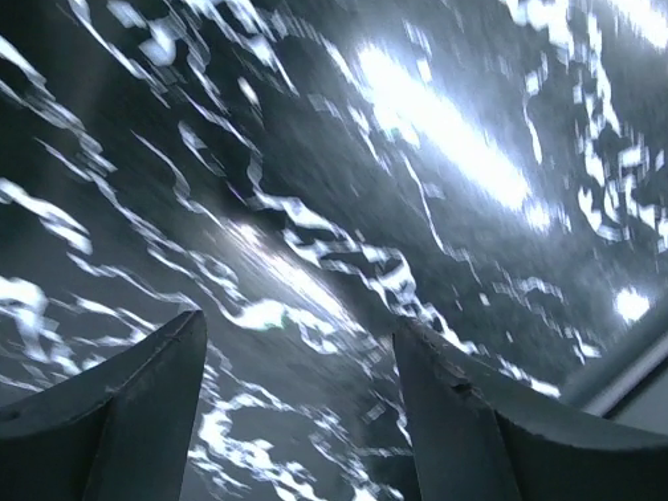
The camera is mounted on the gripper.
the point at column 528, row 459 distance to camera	6.6 cm
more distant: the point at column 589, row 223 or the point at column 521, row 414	The point at column 589, row 223
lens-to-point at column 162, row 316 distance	28.8 cm
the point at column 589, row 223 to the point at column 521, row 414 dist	25.0 cm
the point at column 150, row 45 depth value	25.1 cm
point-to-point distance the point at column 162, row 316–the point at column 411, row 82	18.5 cm
